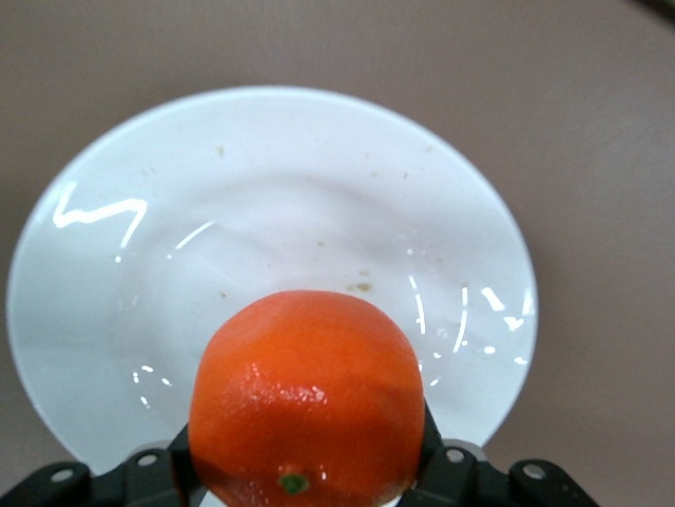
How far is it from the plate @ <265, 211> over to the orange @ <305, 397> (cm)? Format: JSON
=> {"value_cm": 9}
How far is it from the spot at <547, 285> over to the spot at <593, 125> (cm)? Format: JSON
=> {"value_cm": 8}
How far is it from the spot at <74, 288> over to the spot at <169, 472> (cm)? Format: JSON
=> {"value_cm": 11}
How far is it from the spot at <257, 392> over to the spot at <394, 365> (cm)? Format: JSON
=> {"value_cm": 4}
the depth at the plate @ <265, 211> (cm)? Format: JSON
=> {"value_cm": 18}
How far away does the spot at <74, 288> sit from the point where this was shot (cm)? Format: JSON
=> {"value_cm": 17}
